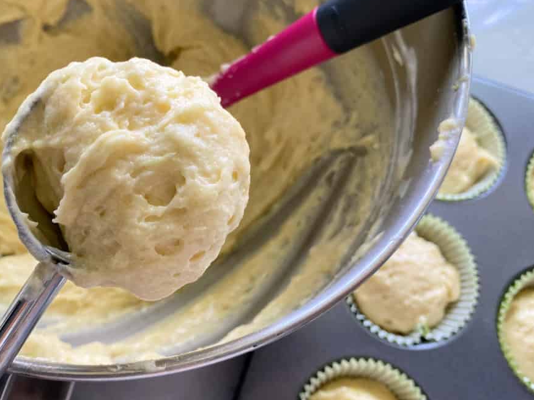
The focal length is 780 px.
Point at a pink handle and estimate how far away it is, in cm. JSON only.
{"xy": [274, 60], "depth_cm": 34.2}
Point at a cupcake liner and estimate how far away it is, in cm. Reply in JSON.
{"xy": [453, 310], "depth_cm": 38.6}
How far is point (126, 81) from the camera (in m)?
0.265
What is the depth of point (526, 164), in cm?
40.5
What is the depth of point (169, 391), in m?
0.380
